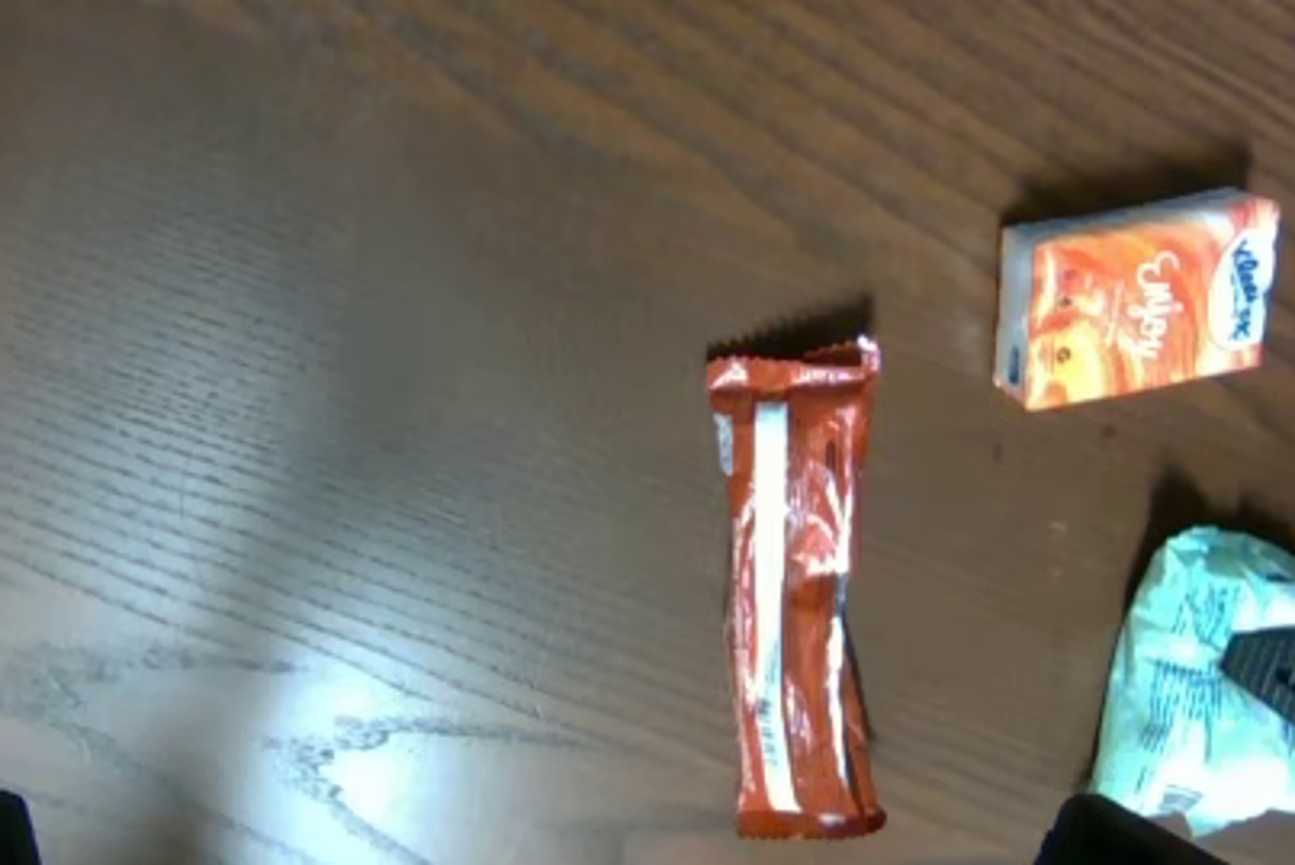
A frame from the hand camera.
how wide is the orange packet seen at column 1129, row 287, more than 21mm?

Yes.

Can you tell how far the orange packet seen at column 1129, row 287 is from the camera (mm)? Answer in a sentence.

The distance from the camera to the orange packet seen at column 1129, row 287 is 297mm.

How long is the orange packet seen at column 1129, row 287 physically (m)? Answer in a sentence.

The longest side of the orange packet seen at column 1129, row 287 is approximately 0.075m.

